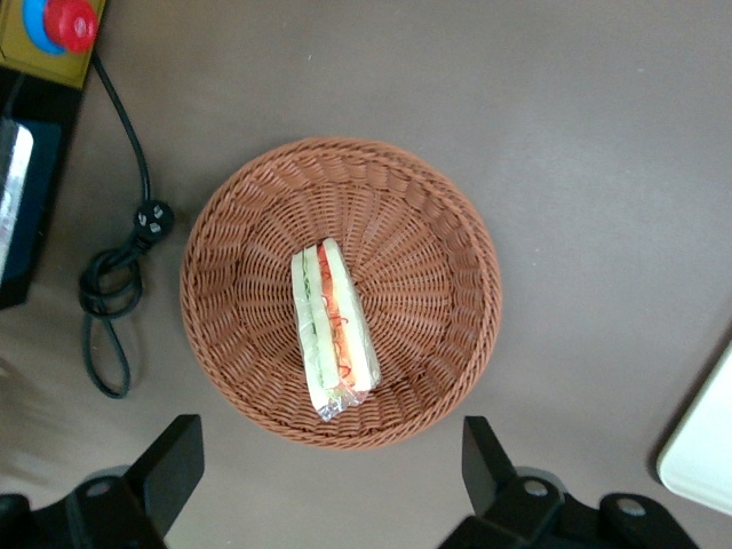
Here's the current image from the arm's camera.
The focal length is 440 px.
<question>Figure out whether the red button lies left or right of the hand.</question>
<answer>left</answer>
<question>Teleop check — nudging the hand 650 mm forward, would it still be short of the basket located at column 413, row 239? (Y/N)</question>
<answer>N</answer>
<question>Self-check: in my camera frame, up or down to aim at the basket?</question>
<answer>up</answer>
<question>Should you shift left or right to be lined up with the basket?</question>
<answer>right</answer>
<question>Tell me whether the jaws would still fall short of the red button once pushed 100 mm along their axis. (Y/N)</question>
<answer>Y</answer>
